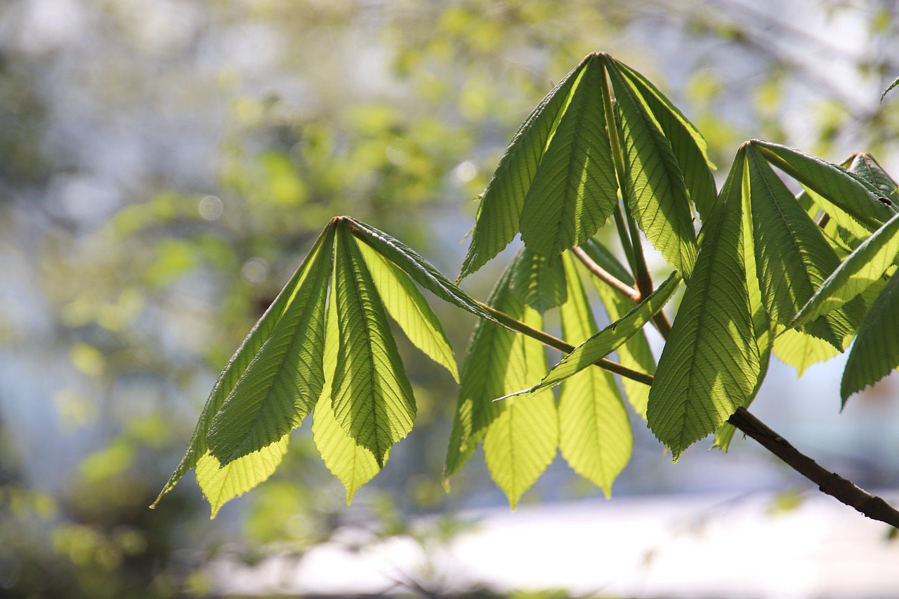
[request] Camera-wise, the green leaflet at 709,335 or the thin twig at 607,276, which is closer?
[reply] The green leaflet.
[request] Need to know how long the green leaflet at 709,335 is before moving on. Give it in cm.
[reply] 10.7 centimetres.
[request] What would the yellow-green leaflet at 591,401 measure tip to tip in cm?
[reply] 11.7 centimetres.
